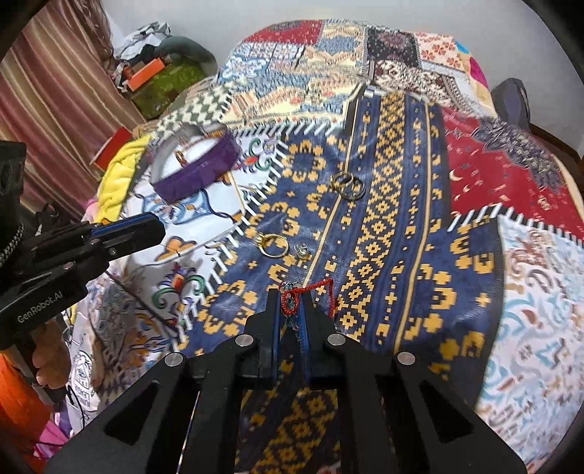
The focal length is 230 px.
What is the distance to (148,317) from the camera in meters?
0.14

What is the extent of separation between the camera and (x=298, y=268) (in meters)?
0.15

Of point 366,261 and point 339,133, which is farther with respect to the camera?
point 339,133

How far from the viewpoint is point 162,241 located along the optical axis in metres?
0.18

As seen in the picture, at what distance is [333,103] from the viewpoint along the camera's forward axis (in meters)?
0.19

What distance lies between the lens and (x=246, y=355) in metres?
0.07

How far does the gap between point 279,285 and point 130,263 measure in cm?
14.7

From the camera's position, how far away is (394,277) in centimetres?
11.3

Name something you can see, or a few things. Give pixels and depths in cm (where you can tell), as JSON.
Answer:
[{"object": "purple heart-shaped box", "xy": [199, 173], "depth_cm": 20.0}, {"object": "gold ring", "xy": [274, 245]}, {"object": "striped curtain", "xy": [58, 91]}, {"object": "red cord bracelet", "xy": [290, 305]}]

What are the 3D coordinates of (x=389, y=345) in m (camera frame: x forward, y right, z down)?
(0.095, 0.052, 0.052)

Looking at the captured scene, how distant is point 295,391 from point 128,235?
0.452ft

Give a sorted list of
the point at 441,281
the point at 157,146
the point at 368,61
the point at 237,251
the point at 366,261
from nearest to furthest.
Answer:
the point at 441,281, the point at 366,261, the point at 237,251, the point at 157,146, the point at 368,61

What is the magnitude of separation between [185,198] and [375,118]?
0.657 feet

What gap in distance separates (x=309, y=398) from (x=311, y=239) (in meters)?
0.10

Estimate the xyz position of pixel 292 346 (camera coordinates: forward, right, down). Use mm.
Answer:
(115, 4, 58)

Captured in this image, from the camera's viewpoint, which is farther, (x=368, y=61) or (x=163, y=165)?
(x=368, y=61)

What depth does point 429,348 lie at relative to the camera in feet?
0.25

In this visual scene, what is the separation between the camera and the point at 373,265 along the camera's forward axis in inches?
5.34
